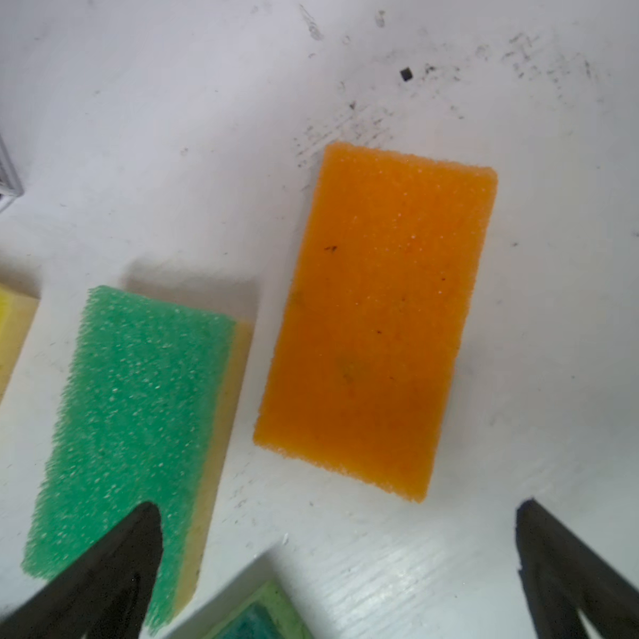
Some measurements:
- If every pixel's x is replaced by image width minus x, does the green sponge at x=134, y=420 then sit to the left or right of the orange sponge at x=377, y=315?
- right
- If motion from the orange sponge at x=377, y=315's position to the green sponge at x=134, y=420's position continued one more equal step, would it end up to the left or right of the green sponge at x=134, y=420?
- left
